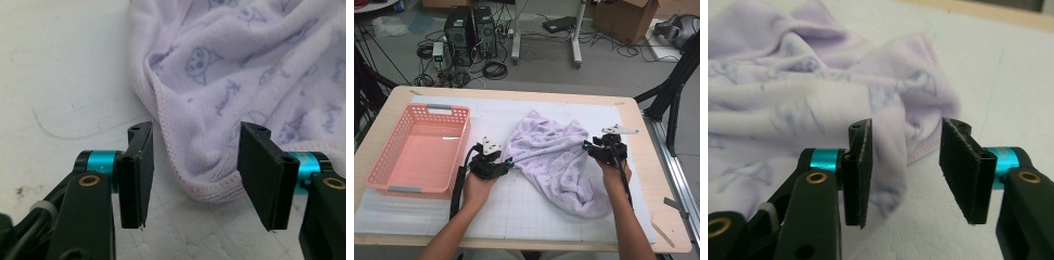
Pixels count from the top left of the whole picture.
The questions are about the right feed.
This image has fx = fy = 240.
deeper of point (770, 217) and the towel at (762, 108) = the towel at (762, 108)
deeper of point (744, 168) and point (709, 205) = point (744, 168)
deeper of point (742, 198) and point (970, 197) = point (742, 198)
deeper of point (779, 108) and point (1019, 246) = point (779, 108)
